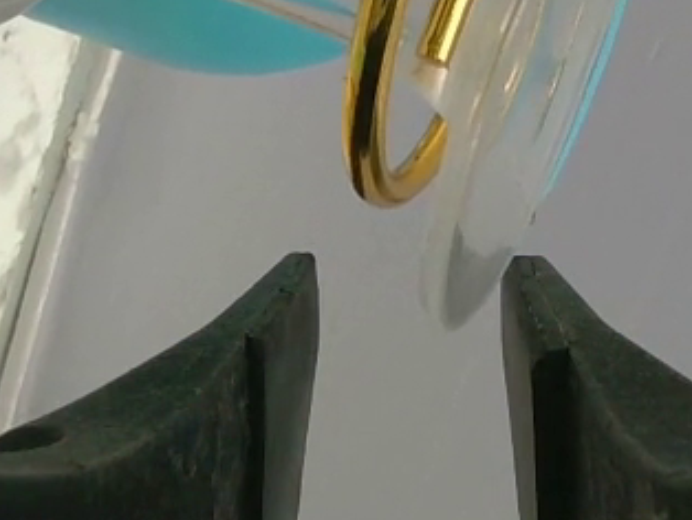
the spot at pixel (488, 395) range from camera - 17.0 in
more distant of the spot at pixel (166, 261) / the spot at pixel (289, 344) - The spot at pixel (166, 261)
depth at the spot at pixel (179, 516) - 2.9 in
